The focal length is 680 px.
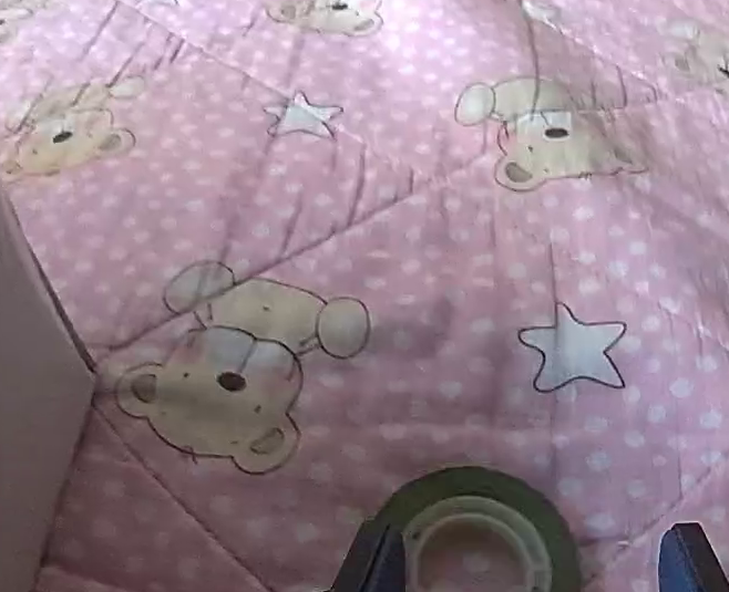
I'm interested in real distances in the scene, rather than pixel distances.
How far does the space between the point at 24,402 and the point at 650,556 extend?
5.57 inches

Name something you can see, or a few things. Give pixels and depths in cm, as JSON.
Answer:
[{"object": "pink bear-print quilt", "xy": [645, 206], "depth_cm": 20.3}]

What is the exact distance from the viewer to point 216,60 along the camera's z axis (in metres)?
0.257

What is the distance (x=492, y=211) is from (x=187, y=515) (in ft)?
0.396

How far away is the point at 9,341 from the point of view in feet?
0.398

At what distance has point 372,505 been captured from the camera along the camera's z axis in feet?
0.486

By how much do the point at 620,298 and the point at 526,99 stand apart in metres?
0.093

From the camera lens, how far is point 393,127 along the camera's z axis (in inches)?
8.91

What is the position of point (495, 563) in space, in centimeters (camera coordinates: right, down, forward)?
(2.7, 5.7, 13.7)

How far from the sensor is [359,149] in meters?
0.220

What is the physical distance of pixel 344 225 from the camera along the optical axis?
0.656 ft

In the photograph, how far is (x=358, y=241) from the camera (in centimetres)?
19.6

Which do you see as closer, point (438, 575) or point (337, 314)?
point (438, 575)

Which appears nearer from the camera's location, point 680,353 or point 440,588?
point 440,588

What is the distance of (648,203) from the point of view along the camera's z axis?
20.4cm

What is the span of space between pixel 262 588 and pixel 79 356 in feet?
0.229

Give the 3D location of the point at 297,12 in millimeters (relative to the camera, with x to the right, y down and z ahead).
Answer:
(-34, -121, 277)

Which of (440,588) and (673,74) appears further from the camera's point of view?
(673,74)
